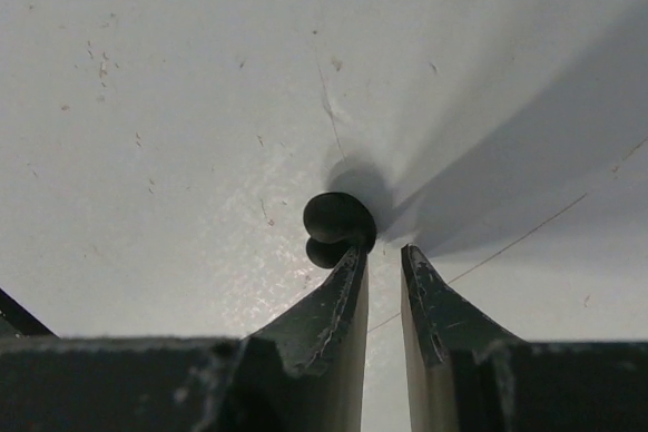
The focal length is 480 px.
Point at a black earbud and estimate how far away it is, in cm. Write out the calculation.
Position in the image: (337, 218)
Edges: (310, 237), (368, 212)
Size in the image = √((368 - 310)² + (237 - 212)²) = 63 px
Real size ≈ 2.0 cm
Depth = focal length · real size / size in the image = 480 · 2.0 / 63 = 15.2 cm
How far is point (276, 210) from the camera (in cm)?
16.3
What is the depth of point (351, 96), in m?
0.132
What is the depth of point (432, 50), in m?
0.118
